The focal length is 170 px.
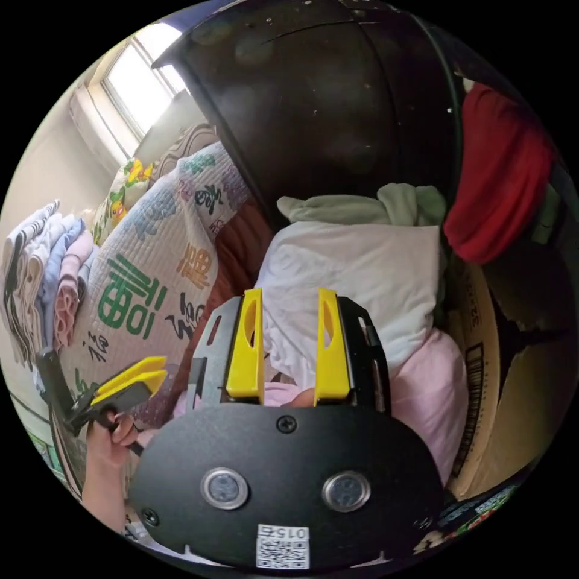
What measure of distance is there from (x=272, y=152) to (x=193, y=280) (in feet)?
1.82

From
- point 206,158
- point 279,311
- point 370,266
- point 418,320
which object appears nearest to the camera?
point 418,320

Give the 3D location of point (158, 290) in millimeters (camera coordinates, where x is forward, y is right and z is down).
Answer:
(486, -463, -11)

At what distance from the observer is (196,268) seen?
0.56m

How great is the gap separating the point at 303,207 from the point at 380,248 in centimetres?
26.8

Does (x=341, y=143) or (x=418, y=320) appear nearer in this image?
(x=418, y=320)

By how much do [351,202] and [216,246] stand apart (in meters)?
0.56

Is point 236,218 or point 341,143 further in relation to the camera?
point 236,218

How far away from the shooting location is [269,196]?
68.6cm

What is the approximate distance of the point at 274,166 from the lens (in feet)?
1.79

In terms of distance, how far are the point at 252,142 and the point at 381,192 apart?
0.49 meters

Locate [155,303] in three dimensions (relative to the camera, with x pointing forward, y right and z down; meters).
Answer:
(0.483, -0.472, 0.033)

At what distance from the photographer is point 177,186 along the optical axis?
501 millimetres

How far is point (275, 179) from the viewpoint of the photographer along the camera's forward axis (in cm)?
59.7

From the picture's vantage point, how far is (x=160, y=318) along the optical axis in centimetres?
50.0

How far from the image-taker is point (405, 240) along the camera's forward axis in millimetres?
309

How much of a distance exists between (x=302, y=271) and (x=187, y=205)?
1.622 feet

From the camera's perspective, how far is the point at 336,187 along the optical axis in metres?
0.54

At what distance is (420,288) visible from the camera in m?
0.27

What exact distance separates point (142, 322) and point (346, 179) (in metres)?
0.85

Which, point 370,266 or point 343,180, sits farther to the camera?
point 343,180

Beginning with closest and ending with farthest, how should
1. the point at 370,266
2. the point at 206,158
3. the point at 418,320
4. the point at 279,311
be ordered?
the point at 418,320
the point at 370,266
the point at 279,311
the point at 206,158

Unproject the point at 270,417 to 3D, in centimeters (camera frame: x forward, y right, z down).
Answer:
(4.6, -0.7, 3.9)
